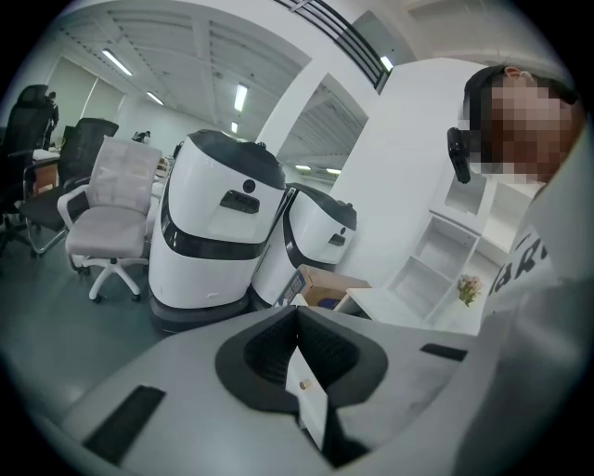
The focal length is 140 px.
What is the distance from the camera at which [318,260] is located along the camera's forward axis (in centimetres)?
90.8

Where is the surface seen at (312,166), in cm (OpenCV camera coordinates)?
(58.5, -266.9, 480.4)

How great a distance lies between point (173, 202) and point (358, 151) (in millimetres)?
1784

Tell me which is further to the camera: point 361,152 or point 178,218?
point 361,152

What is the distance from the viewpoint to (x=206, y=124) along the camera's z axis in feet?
11.342

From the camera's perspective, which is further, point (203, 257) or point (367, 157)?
point (367, 157)

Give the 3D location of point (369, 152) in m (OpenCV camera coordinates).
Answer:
(0.785, -0.926, 1.263)

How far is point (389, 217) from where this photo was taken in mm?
987

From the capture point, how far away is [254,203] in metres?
0.576

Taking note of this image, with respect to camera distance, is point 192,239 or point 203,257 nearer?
point 192,239

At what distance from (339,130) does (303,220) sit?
2555mm

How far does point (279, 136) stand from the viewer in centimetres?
111.4

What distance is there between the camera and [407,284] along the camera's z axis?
763 mm

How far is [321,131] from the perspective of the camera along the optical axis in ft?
8.463

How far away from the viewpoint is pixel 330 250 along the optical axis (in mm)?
931

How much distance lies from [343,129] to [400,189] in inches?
80.25

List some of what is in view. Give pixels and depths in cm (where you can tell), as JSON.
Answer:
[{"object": "chair", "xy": [111, 209]}, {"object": "cardboard box", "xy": [326, 287], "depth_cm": 61.0}]

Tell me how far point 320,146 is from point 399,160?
9.581ft
